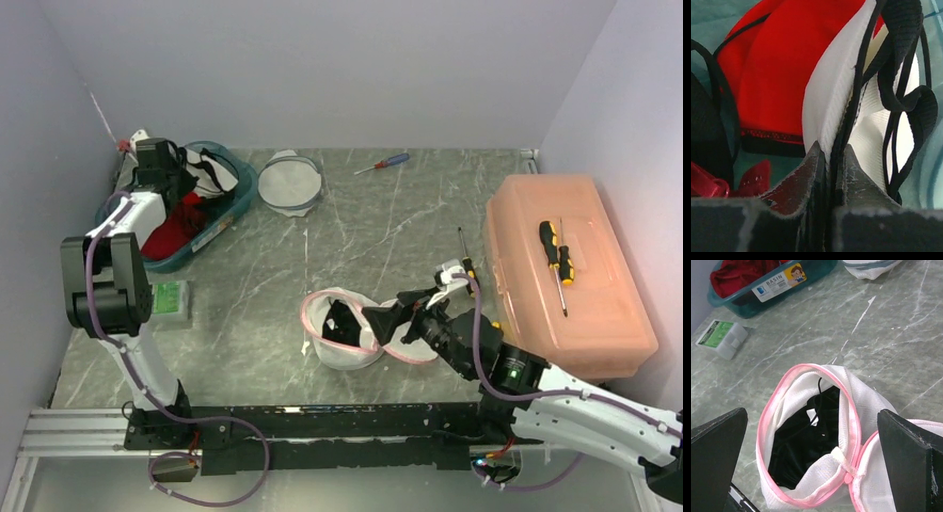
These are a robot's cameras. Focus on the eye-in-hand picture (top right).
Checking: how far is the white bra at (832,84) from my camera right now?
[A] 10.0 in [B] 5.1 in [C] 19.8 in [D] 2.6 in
[B]
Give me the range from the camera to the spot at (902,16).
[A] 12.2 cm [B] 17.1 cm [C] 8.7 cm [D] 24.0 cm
[A]
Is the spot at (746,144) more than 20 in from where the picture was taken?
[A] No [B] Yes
[A]
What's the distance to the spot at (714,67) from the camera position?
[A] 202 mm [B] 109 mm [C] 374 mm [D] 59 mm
[A]
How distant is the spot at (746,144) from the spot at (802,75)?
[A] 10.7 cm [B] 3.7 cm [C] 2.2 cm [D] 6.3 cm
[D]
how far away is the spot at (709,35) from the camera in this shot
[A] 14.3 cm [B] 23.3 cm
[B]
